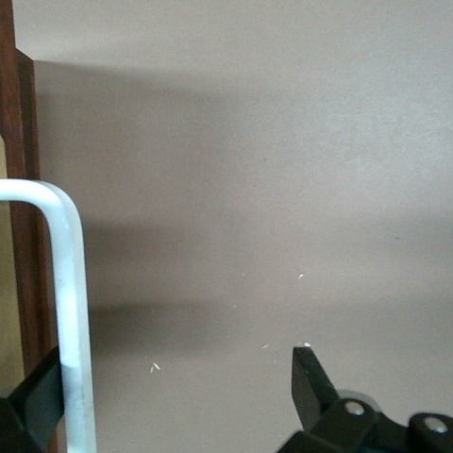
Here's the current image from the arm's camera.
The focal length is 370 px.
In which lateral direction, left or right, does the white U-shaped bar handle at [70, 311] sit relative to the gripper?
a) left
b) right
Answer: a)
